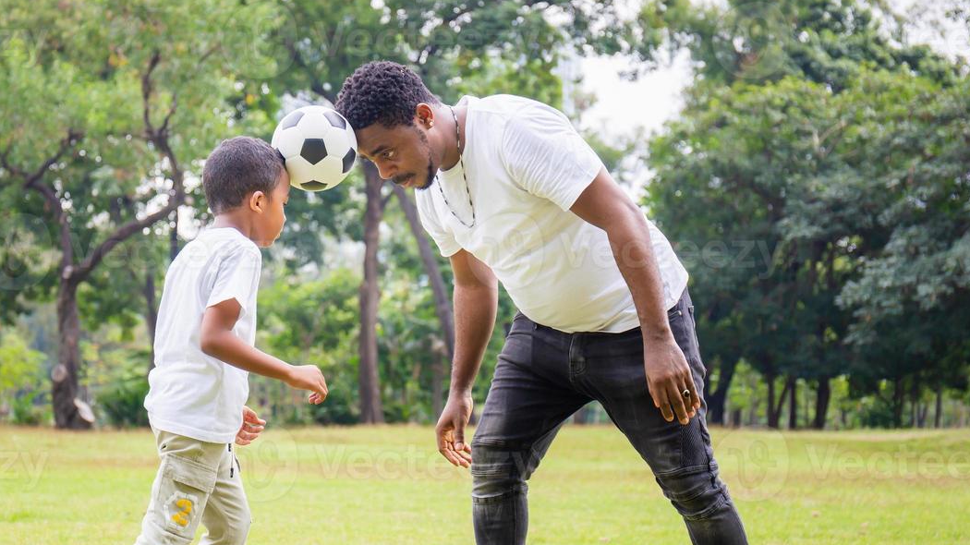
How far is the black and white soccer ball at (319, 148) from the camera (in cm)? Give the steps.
Endpoints: (314, 105), (314, 192)
Physical size ≈ 29.3 cm
Size in pixels = 192 - 105 = 87 px
Focal length ≈ 1090 px
Depth = focal length · physical size / size in pixels = 1090 · 29.3 / 87 = 367.1 cm
